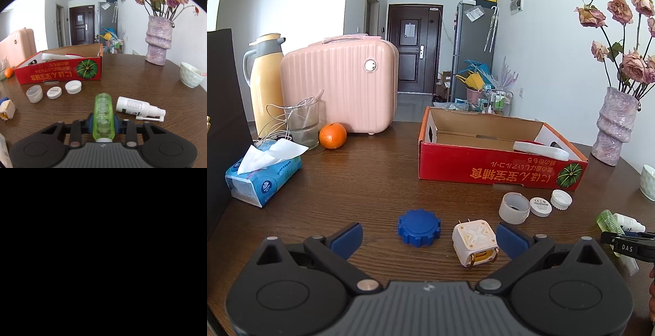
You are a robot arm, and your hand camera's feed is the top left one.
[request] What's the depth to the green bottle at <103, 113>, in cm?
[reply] 12.8 cm
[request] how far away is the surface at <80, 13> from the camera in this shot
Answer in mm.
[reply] 3139 mm
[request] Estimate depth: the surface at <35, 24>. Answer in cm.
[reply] 162.2 cm
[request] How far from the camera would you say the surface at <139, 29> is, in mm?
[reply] 982 mm
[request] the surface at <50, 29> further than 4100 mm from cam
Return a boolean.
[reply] False
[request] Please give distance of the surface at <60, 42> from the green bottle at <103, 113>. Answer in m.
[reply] 3.928 m
